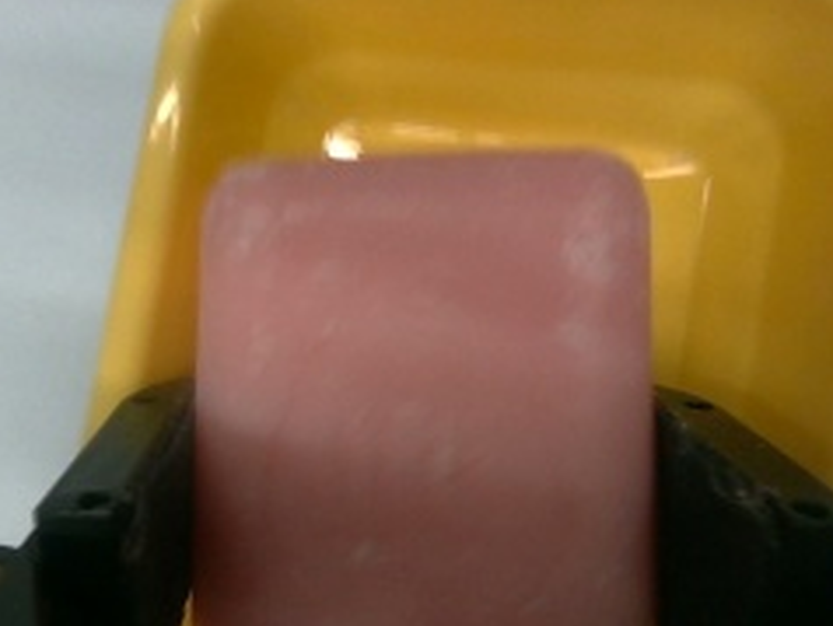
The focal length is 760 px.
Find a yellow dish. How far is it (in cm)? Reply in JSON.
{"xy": [824, 176], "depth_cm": 9.1}
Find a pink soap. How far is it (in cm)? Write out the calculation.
Pixel: (425, 473)
Edge pixels: (197, 487), (649, 487)
Size in pixels = 649 - 197 = 452 px
Real size ≈ 4.5 cm
Distance from the camera = focal length * real size / size in pixels = 760 * 4.5 / 452 = 7.6 cm
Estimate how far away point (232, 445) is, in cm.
7.6
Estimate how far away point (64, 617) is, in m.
0.07
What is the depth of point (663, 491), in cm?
8.0
